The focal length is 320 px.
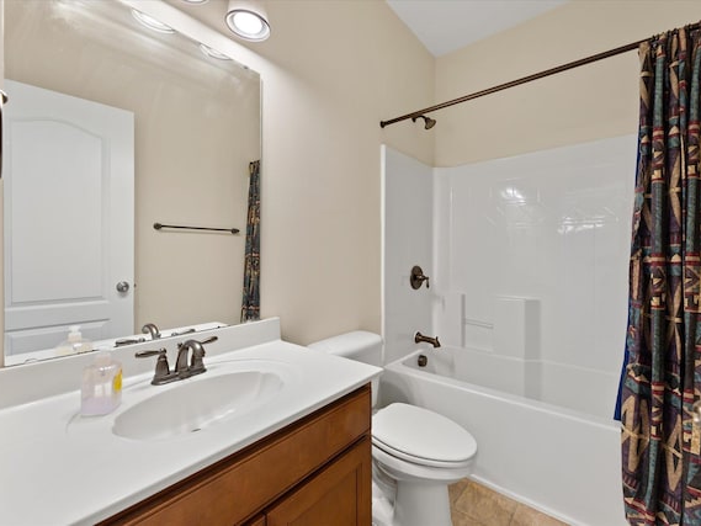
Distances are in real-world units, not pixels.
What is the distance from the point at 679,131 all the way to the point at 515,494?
1665 millimetres

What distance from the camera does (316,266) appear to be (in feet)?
5.07

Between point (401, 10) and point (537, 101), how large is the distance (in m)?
1.07

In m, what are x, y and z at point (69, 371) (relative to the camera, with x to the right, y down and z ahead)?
(-0.73, 0.28, 0.86)

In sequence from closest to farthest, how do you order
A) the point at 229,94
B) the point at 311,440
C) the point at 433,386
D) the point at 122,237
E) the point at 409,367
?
the point at 311,440 < the point at 122,237 < the point at 229,94 < the point at 433,386 < the point at 409,367

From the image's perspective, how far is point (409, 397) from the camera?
71.4 inches

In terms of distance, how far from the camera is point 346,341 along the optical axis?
1550 mm

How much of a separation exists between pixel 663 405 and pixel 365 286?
1.31 metres

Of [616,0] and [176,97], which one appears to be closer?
[176,97]

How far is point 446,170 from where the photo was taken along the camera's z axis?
244 cm

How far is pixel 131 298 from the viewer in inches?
39.7

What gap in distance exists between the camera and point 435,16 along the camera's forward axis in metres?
2.09

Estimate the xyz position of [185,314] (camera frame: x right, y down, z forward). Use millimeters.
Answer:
(-565, 178, 1118)

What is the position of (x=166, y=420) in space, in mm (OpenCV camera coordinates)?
(-491, 424, 876)

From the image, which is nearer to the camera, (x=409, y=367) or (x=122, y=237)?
(x=122, y=237)

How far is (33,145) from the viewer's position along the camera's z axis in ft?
2.76

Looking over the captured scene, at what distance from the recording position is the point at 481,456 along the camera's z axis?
63.5 inches

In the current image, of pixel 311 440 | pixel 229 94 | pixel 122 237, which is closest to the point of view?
pixel 311 440

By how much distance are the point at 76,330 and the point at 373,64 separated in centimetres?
191

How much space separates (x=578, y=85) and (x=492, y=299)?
1.44m

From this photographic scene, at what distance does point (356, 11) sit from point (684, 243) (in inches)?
72.8

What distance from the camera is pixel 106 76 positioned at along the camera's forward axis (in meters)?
0.96

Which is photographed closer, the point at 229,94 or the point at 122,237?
the point at 122,237
